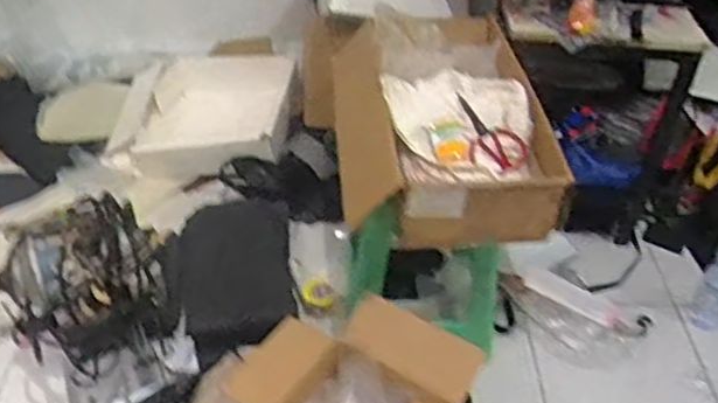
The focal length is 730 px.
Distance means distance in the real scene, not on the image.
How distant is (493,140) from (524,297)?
58.2 cm

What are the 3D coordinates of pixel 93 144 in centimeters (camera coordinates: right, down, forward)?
(-77.1, -16.7, 212.5)

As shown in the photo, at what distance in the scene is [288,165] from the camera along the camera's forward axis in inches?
79.78

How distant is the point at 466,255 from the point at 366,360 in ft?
1.671

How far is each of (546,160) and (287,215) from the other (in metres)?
0.862

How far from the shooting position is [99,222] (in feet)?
4.275

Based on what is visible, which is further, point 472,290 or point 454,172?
point 472,290

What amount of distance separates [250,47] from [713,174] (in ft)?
4.733

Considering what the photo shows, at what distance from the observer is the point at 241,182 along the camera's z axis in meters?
2.008

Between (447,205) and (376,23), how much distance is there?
57.8cm

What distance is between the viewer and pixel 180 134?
221.8cm

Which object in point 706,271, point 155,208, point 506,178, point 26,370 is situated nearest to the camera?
point 506,178

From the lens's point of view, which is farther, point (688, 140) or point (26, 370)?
point (688, 140)

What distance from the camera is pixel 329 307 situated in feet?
5.760

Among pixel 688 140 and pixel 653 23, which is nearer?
pixel 653 23

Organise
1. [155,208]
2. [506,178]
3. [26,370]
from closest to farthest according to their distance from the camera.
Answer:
1. [506,178]
2. [26,370]
3. [155,208]

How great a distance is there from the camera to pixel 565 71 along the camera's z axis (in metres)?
1.831

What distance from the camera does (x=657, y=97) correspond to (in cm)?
187.0

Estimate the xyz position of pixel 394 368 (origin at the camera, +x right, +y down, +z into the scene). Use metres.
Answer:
(0.068, 0.325, 1.419)

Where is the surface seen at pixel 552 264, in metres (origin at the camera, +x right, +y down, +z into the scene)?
(0.510, 0.166, 1.908)

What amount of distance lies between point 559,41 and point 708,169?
0.703 m

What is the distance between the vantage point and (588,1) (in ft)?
5.464

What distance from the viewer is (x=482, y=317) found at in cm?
175.7
